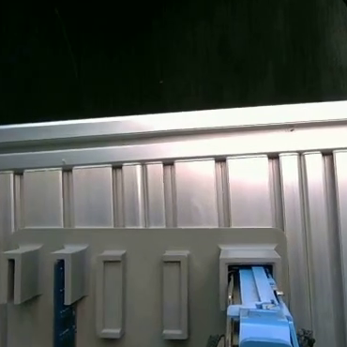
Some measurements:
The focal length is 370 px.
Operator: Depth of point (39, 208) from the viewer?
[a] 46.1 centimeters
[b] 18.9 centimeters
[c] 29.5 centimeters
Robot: [c] 29.5 centimeters
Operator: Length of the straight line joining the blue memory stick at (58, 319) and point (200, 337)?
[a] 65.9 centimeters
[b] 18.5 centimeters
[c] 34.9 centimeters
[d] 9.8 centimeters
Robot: [d] 9.8 centimeters
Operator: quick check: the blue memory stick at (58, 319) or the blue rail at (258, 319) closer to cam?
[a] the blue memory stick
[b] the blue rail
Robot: [b] the blue rail
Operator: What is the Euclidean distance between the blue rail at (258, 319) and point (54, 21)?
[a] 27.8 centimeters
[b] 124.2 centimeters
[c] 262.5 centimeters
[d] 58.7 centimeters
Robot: [b] 124.2 centimeters
